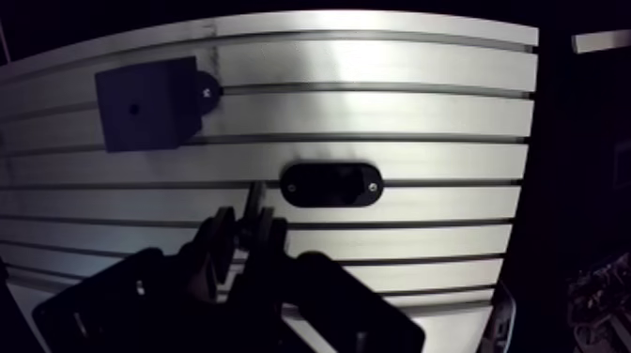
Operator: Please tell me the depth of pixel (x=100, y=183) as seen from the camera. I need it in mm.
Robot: 383
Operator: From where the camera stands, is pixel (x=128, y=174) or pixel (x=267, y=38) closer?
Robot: pixel (x=267, y=38)
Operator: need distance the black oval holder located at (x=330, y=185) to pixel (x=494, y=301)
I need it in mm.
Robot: 301
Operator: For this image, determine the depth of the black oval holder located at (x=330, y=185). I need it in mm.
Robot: 351
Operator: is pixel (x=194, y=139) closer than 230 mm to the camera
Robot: no
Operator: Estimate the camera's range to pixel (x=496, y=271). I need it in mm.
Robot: 410
